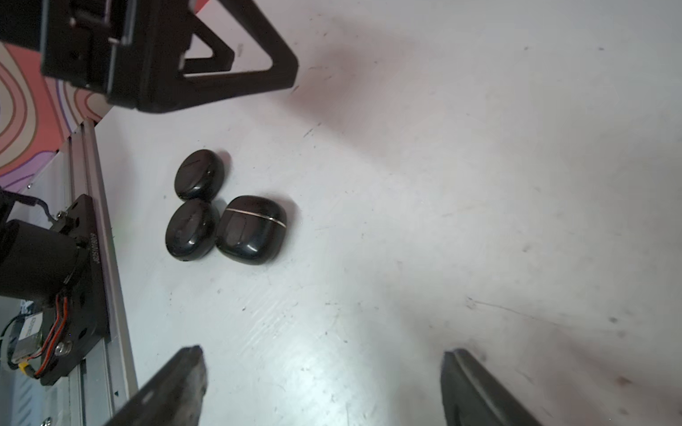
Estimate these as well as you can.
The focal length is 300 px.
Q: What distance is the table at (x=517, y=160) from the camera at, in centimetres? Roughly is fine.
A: about 17 cm
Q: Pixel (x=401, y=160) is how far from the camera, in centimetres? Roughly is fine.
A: about 20 cm
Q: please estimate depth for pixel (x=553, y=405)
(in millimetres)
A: about 128 mm
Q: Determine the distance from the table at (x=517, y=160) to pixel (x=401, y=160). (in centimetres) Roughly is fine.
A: about 7 cm
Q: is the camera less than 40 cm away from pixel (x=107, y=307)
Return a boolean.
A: true
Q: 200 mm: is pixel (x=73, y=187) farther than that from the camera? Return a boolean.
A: true
